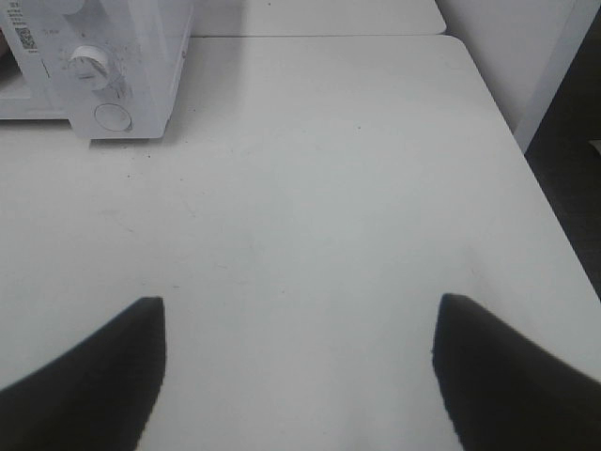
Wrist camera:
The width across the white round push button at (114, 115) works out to 36 mm.
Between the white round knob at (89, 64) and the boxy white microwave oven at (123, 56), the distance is 31 mm.
